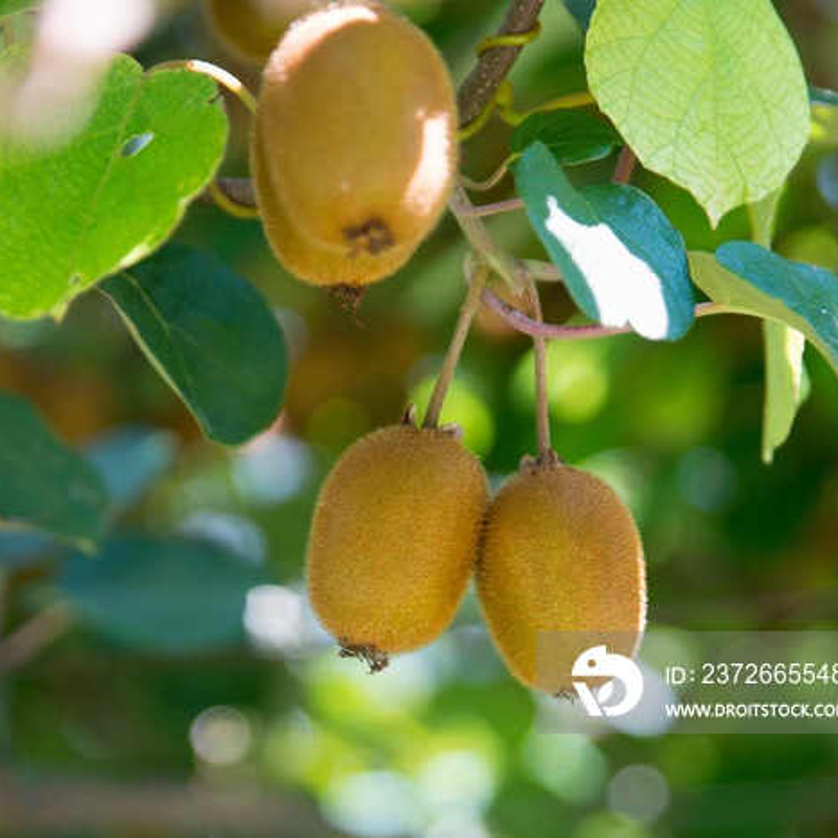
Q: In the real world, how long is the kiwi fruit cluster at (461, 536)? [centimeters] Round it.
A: About 9 cm, I think.
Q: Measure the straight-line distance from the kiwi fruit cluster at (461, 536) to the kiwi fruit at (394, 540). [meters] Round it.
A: Close to 0.02 m.
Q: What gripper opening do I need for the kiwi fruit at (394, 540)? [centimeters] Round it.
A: Somewhere near 5 cm.
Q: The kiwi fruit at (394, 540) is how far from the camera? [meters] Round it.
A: Close to 0.65 m.
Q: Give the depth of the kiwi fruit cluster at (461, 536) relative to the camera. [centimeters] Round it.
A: That's 66 cm.
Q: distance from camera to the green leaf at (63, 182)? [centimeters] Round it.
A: Approximately 63 cm.
